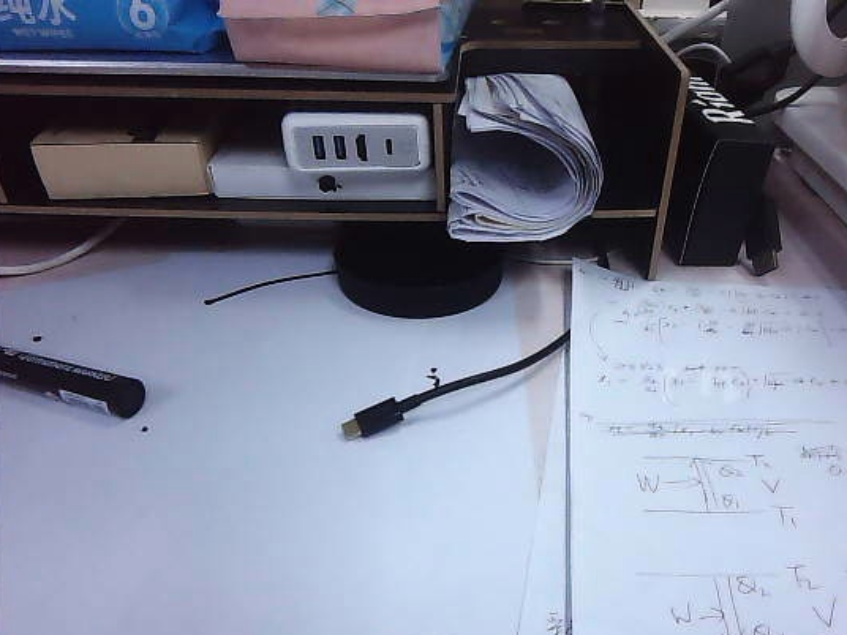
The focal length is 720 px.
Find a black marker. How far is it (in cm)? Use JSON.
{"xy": [79, 386], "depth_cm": 31.6}
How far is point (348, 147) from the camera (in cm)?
38.6
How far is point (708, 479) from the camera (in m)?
0.30
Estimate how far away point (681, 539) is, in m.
0.27
